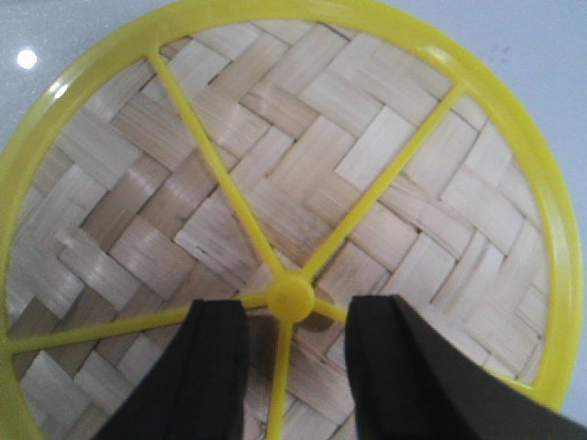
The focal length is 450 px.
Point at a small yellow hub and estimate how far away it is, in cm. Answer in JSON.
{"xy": [290, 293], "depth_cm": 13.4}
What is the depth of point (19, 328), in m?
0.150
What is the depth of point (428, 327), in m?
0.095
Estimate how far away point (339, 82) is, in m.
0.159
